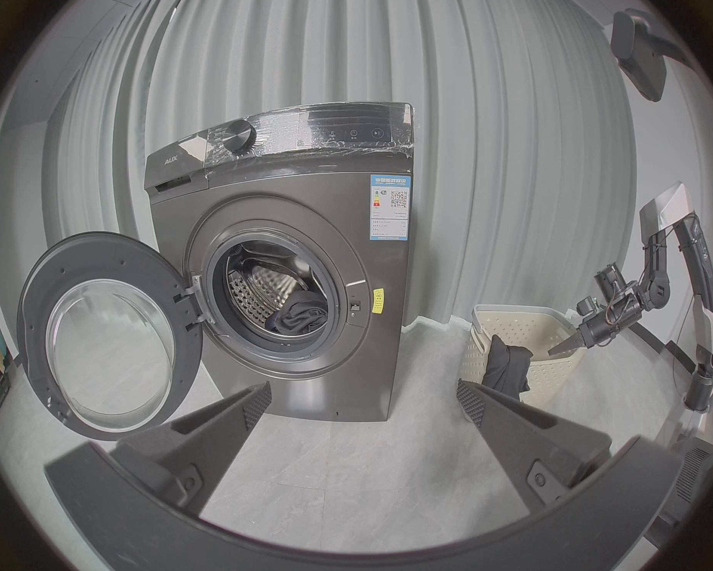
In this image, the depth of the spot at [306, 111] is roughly 0.26 meters.
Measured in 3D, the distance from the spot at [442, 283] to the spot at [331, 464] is 0.95 meters.
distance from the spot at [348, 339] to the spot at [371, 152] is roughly 0.38 meters
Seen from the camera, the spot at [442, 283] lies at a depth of 1.03 meters.
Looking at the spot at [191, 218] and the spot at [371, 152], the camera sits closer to the spot at [371, 152].
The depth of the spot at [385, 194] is 0.31 meters.
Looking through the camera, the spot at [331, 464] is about 0.47 meters away.
